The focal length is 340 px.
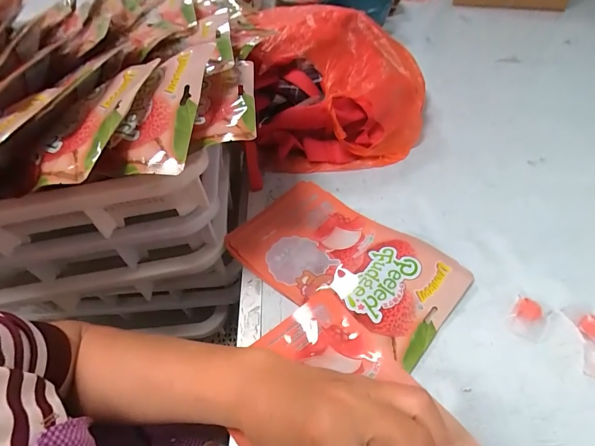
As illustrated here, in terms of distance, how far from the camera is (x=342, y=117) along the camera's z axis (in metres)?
0.52

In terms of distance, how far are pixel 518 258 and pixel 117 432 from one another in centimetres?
46.7

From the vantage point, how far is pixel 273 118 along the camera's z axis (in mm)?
521

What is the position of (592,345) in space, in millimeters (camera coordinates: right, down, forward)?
(271, 113, 316)

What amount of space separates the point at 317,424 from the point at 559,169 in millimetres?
547

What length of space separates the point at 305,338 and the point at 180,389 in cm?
13.1

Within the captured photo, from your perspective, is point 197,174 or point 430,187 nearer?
point 197,174

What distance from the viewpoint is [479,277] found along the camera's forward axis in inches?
15.30

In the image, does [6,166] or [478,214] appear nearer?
[6,166]

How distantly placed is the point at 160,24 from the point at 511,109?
59.5 centimetres

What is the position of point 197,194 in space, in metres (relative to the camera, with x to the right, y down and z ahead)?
(-0.104, -0.029, 0.357)

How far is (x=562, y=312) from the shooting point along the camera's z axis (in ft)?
1.16

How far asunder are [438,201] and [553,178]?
0.601ft

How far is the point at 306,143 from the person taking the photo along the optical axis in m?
0.55

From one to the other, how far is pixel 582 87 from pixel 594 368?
58.0 centimetres

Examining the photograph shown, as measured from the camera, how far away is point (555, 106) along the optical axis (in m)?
0.62

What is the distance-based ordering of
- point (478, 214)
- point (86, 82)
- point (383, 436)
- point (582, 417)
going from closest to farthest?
point (383, 436), point (582, 417), point (86, 82), point (478, 214)

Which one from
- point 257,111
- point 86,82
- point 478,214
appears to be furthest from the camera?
point 257,111

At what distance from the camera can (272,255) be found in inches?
16.57

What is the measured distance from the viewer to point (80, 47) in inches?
14.82

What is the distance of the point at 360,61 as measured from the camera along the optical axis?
551mm

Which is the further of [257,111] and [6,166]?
[257,111]

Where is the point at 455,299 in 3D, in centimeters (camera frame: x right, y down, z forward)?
(16.9, 8.2, 36.7)
